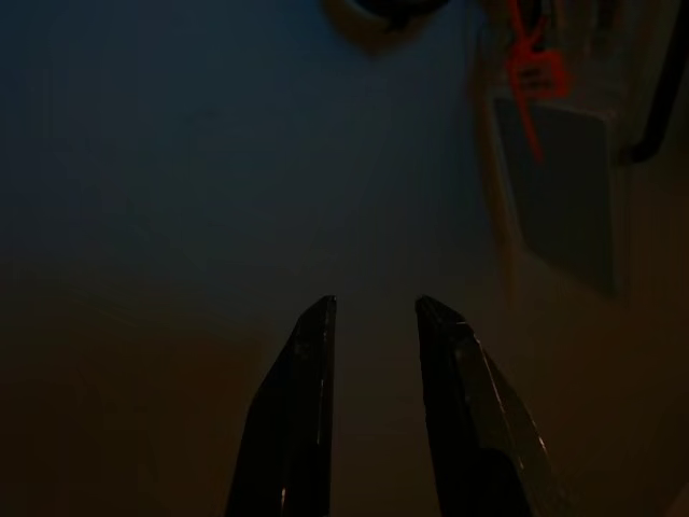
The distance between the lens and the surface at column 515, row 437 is 66 millimeters.
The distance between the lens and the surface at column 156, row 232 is 144 millimeters.
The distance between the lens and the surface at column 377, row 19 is 148 millimeters.
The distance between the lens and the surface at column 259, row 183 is 152 millimeters.
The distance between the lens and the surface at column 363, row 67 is 152 millimeters.
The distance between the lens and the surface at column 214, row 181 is 145 millimeters.
